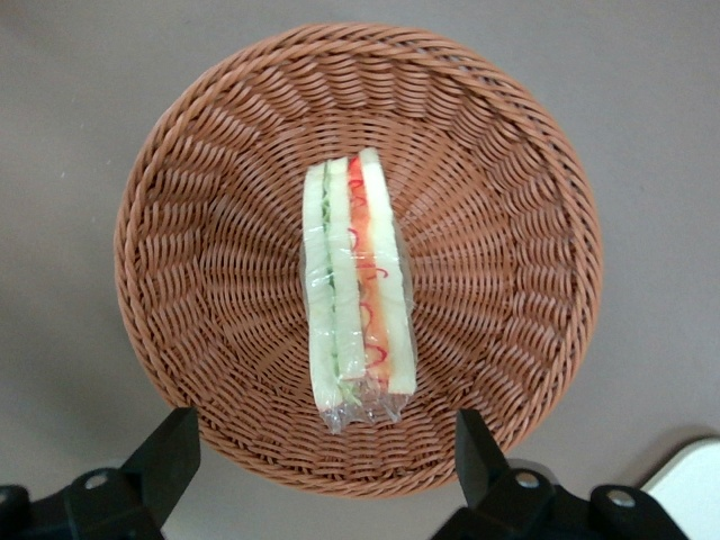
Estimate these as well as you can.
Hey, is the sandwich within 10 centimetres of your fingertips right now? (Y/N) Y.
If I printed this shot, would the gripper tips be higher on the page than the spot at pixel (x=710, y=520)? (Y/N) Y.
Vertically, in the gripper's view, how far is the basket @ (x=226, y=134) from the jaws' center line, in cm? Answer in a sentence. The gripper's vertical error to the basket, expressed in its own frame, is 12.0 centimetres up.
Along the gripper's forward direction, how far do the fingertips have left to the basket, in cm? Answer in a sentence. The fingertips would draw level with the basket after a forward move of 12.5 centimetres.
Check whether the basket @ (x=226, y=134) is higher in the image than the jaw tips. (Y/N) Y.
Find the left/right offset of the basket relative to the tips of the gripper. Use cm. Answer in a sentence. Centering the tool tip on the basket calls for a sideways translation of 7.1 centimetres to the left.
